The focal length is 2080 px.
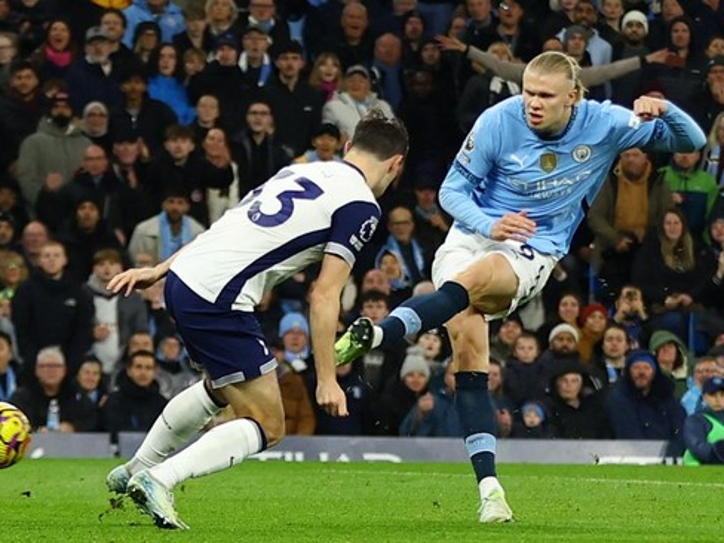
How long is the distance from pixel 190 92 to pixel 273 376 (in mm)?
11476

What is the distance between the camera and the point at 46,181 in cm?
1993

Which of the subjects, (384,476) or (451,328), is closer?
(451,328)

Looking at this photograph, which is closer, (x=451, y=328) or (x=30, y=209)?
(x=451, y=328)

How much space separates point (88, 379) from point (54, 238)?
6.79 feet

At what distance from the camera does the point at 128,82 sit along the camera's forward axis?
2053cm

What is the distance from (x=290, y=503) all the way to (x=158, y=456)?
2101mm

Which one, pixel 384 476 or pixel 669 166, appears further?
pixel 669 166

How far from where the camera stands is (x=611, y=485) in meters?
14.1

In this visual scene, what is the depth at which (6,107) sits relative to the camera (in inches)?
803

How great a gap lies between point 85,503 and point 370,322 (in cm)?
294

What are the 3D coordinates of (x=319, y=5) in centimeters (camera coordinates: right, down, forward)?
(-46, -289, 2250)

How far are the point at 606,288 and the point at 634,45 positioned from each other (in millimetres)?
2803

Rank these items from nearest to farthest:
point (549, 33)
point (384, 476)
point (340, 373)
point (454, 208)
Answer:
point (454, 208) → point (384, 476) → point (340, 373) → point (549, 33)

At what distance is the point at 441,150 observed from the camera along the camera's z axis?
21.4 meters

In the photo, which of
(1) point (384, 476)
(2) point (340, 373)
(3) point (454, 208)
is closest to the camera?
(3) point (454, 208)

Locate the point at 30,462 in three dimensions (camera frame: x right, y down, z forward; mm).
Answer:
(-2737, 1574, 17116)

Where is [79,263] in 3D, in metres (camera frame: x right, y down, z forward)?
(-2.68, -0.08, 19.65)

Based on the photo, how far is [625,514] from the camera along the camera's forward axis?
11.3m

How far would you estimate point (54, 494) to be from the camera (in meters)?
13.0

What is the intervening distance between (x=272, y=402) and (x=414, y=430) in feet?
29.3

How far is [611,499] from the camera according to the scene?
499 inches

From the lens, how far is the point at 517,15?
21750 millimetres
